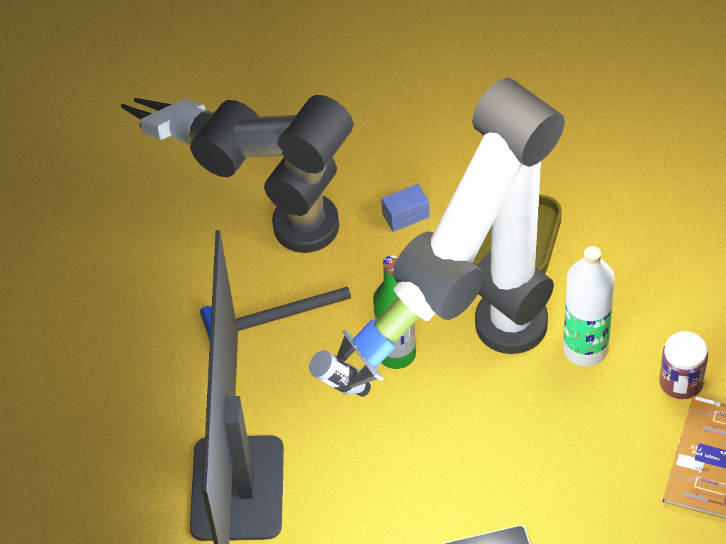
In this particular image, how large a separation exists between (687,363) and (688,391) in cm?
8.5

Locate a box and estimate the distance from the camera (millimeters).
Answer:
[405,207], 4120 millimeters

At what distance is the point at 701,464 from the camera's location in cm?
379.1

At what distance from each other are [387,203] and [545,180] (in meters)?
0.34

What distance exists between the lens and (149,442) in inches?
153.24

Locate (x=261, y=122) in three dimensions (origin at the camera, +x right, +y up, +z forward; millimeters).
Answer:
(-193, 287, 3904)

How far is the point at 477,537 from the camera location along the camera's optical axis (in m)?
3.73

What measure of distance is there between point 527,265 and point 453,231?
12.94 inches

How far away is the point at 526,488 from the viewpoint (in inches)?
149.39

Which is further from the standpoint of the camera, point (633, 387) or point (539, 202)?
point (539, 202)

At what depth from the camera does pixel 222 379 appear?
3.59 meters

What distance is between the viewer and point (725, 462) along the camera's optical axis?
149.26 inches

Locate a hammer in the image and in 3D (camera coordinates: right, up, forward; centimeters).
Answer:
[281, 309], at (-16.1, -7.5, 402.7)

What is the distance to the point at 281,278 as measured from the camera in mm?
4102

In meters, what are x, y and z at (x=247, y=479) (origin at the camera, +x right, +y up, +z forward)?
(-0.211, -0.381, 3.743)

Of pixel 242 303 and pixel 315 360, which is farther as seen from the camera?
pixel 242 303

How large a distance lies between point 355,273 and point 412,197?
0.643 feet

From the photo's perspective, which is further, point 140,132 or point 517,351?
point 140,132

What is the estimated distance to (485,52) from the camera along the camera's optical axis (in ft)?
14.53
